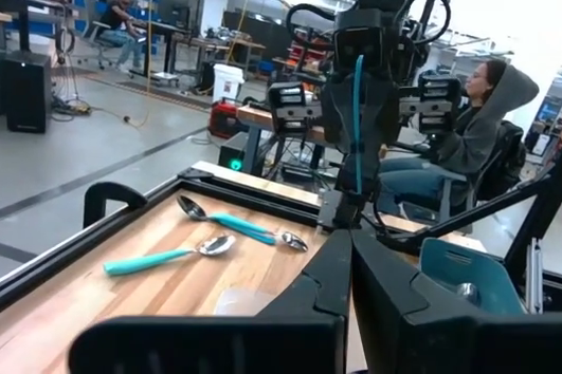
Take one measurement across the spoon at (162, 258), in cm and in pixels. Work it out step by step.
True span ≈ 19.2 cm
Endpoints: (104, 272), (234, 242)
Apparent span = √((234 - 104)² + (272 - 242)²) = 133 px
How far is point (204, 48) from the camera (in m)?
5.00
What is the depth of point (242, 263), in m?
0.55
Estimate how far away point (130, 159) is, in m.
2.88
